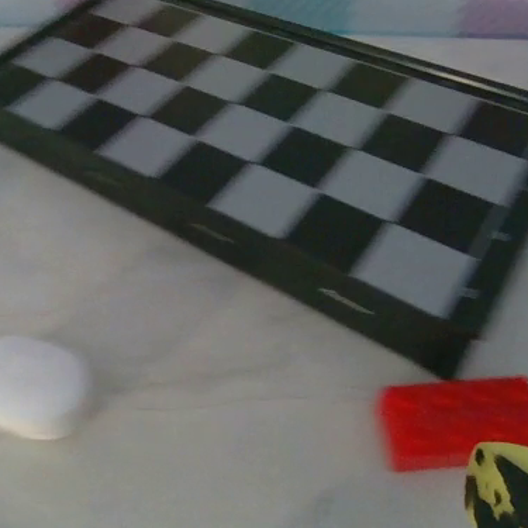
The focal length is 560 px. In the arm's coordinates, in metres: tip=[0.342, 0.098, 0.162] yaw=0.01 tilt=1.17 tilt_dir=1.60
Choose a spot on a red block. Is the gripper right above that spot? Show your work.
Red block: at (434, 421)
Spot straight below the gripper: below the picture
Offset right in the picture ≈ 0.096 m
Offset up in the picture ≈ 0.066 m
Picture right, in the arm's axes = (cos(yaw), sin(yaw)) = (cos(0.01), sin(0.01)) = (1.000, 0.010)
Picture up, in the arm's axes = (-sin(yaw), cos(yaw)) = (-0.010, 1.000)
Move = offset right × picture right + offset up × picture up = 0.096 × (1.000, 0.010) + 0.066 × (-0.010, 1.000) = (0.095, 0.067) m
Target = tip + move = (0.342, 0.098) + (0.095, 0.067) = (0.437, 0.165) m
Length of the move = √(0.095² + 0.067²) = 0.116 m
Lined up (within 0.02 m)? 0.116 ≥ 0.02, so no
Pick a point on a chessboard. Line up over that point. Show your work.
Chessboard: at (368, 179)
Spot straight below the gripper: below the picture
Offset right in the picture ≈ 0.091 m
Offset up in the picture ≈ 0.189 m
Picture right, in the arm's axes = (cos(yaw), sin(yaw)) = (cos(0.01), sin(0.01)) = (1.000, 0.010)
Picture up, in the arm's axes = (-sin(yaw), cos(yaw)) = (-0.010, 1.000)
Move = offset right × picture right + offset up × picture up = 0.091 × (1.000, 0.010) + 0.189 × (-0.010, 1.000) = (0.089, 0.190) m
Target = tip + move = (0.342, 0.098) + (0.089, 0.190) = (0.431, 0.288) m
Length of the move = √(0.089² + 0.190²) = 0.210 m
Lined up to begin with (within 0.02 m)? 0.210 ≥ 0.02, so no
